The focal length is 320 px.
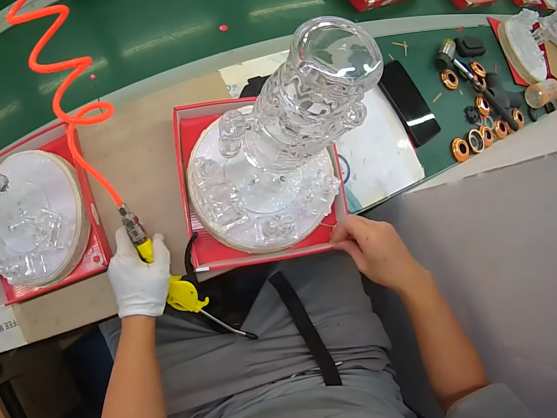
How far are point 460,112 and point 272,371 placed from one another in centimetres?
62.3

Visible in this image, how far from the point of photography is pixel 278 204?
441mm

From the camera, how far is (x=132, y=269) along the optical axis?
0.387 meters

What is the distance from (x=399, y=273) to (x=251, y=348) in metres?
0.244

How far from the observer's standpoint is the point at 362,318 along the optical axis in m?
0.480

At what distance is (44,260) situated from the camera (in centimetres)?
36.8

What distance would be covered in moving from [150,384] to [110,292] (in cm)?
18.0

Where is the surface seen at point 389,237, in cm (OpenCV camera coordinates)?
(14.3, 3.7, 39.6)

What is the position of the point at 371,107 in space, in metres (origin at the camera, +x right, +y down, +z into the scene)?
(0.170, -0.180, 0.539)

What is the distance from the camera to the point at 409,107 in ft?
1.814

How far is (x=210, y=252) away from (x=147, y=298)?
0.390ft

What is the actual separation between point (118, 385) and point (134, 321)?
101 millimetres

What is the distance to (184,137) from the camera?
459mm

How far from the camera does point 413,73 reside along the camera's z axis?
577 mm

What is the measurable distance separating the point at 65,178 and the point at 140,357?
0.893 ft

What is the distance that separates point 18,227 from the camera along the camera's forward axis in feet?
1.174

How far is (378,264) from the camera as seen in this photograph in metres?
0.390

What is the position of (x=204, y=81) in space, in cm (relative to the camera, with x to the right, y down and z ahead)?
(-11.8, -20.9, 48.6)
